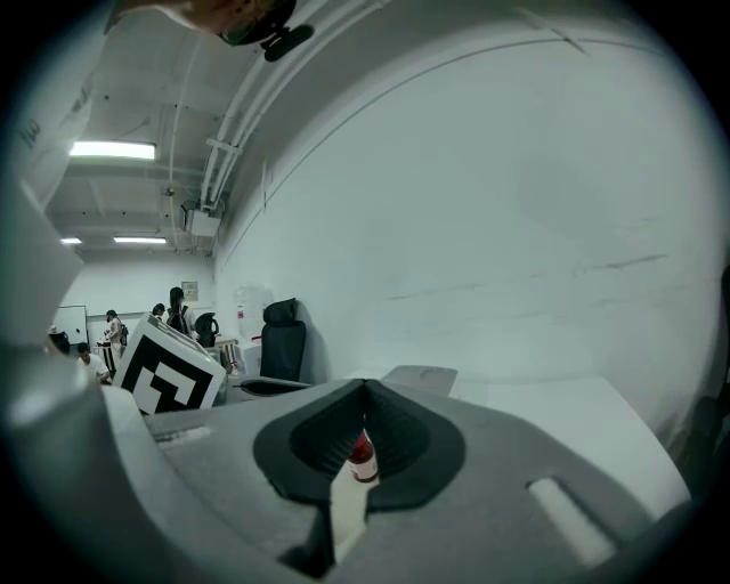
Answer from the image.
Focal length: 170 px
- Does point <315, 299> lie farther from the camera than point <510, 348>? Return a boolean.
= true
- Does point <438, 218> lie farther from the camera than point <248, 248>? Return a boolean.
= false
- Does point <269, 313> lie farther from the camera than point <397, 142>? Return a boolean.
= true
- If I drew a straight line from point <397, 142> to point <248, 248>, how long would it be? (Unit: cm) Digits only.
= 188.4
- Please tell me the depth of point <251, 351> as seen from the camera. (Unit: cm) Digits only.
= 110.0
